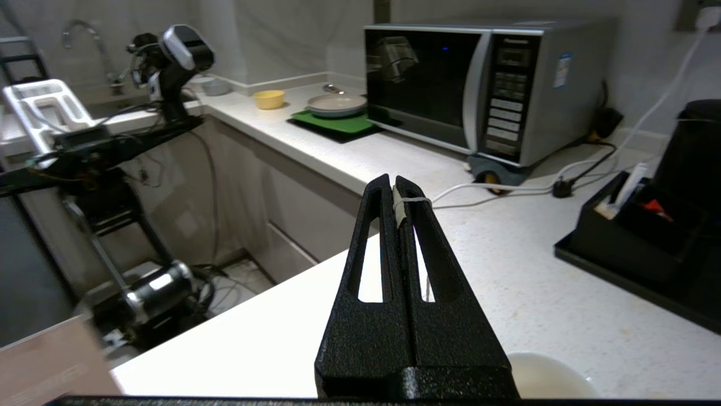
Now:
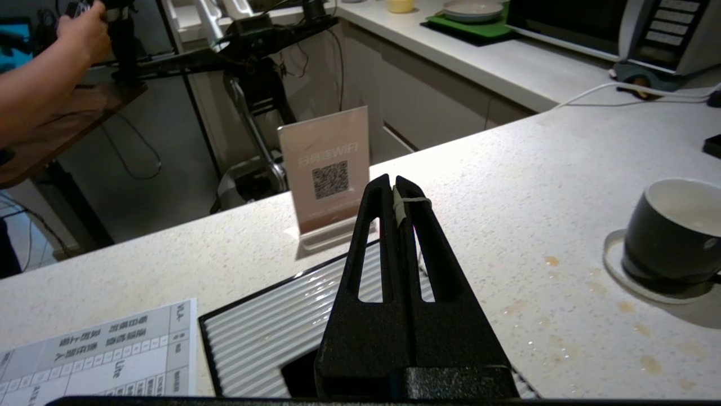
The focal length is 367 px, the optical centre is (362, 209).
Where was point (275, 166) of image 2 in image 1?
[129, 294]
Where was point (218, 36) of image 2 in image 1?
[43, 151]
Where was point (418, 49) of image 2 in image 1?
[282, 149]
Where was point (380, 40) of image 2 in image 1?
[249, 138]
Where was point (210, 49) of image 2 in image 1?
[28, 168]
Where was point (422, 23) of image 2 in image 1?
[289, 120]
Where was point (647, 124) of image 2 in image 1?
[502, 225]
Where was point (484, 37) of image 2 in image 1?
[347, 133]
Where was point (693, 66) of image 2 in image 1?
[534, 157]
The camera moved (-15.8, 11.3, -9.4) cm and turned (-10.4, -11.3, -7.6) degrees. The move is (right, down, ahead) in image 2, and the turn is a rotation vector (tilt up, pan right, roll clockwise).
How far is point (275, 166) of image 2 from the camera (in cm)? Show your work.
Match in image 1: (129, 294)
Lens distortion: small
Corrected for the turn = (129, 294) rotated by (10.4, 11.3, 7.6) degrees = (219, 198)
Parallax in x = 219 − 275 = -56 px
Pixels from centre = 219 − 362 = -143 px
Depth = (focal length × move right − pixels from centre × move ahead) ÷ parallax = (367 × (-15.8) − (-143) × (-9.4)) ÷ (-56) = (-5798.6 − 1344.2) ÷ (-56) = -7142.8 ÷ (-56) = 127.5 cm
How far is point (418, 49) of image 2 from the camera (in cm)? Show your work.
Match in image 1: (282, 149)
Lens distortion: small
Corrected for the turn = (282, 149) rotated by (10.4, 11.3, 7.6) degrees = (367, 74)
Parallax in x = 367 − 418 = -51 px
Pixels from centre = 367 − 362 = 5 px
Depth = (focal length × move right − pixels from centre × move ahead) ÷ parallax = (367 × (-15.8) − 5 × (-9.4)) ÷ (-51) = (-5798.6 − (-47)) ÷ (-51) = -5751.6 ÷ (-51) = 112.8 cm
